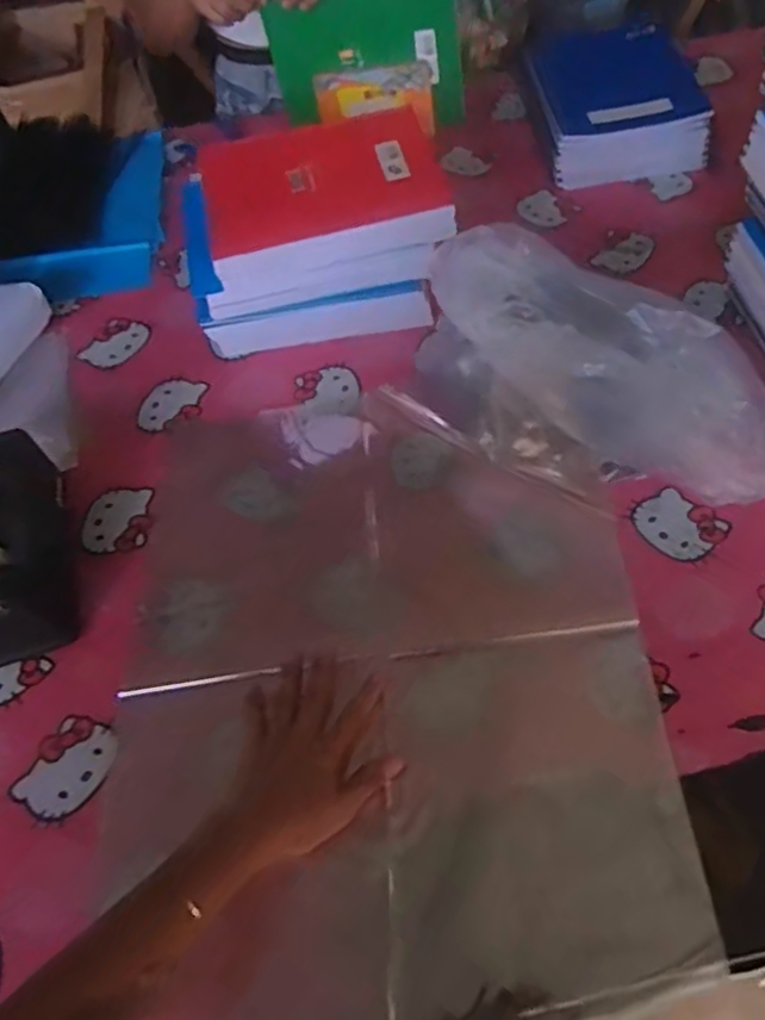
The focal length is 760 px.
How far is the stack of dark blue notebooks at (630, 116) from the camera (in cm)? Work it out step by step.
Opposite edges: (540, 115), (705, 92)
True size ≈ 23.5 cm
Apparent size = sqrt((705 - 540)^2 + (115 - 92)^2) = 167 px
Depth = focal length * true size / apparent size = 760 * 23.5 / 167 = 106.9 cm
